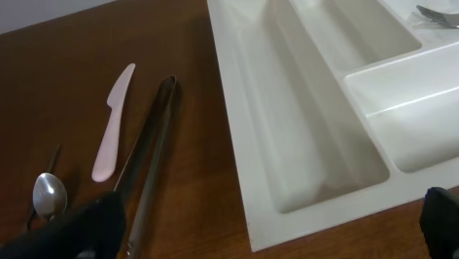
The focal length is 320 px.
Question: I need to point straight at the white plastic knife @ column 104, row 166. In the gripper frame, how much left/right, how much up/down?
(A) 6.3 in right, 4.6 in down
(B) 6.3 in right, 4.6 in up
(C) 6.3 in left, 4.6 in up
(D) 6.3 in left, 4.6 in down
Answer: D

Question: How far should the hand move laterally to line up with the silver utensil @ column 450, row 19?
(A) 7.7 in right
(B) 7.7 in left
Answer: A

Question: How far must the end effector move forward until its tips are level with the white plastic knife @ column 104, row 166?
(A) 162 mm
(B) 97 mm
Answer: A

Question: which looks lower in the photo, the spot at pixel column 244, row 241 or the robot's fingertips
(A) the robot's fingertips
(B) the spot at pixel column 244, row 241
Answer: B

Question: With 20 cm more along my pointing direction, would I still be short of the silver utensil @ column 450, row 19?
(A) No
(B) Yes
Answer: B

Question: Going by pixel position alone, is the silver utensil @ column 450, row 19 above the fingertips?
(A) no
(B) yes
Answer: B

